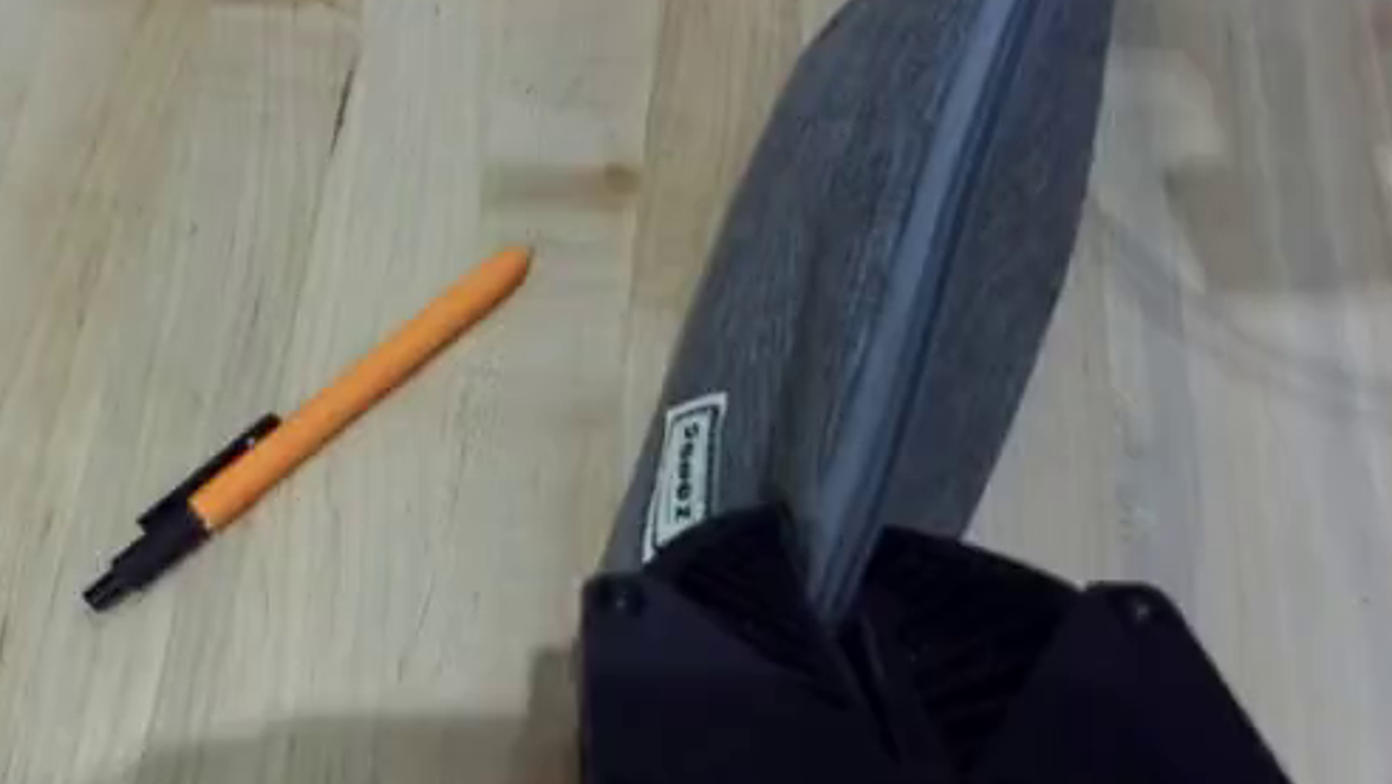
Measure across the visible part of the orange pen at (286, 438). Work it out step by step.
Actual span ≈ 14.3 cm
Opposite edges: (88, 598), (520, 250)
Span in the image = √((520 - 88)² + (598 - 250)²) = 555 px
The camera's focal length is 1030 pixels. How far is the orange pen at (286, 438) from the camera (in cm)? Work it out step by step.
Depth = focal length × actual span / span in the image = 1030 × 14.3 / 555 = 26.5 cm
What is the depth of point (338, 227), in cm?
29.5
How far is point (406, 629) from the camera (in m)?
0.259
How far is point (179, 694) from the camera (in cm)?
25.2
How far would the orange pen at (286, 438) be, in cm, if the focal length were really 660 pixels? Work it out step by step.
Depth = focal length × actual span / span in the image = 660 × 14.3 / 555 = 17.0 cm
